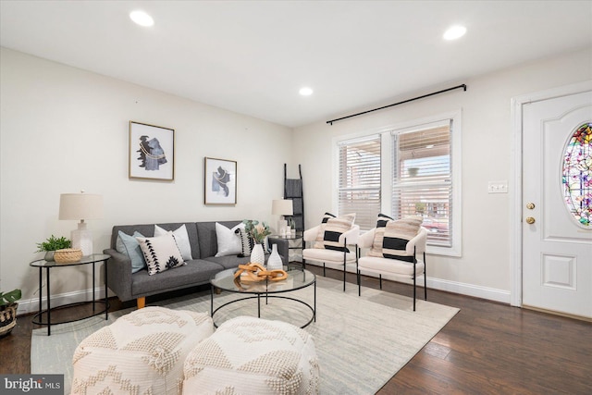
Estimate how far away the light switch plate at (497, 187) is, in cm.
320.1
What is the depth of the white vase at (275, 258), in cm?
284.4
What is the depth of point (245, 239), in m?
3.791
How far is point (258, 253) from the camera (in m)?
2.812
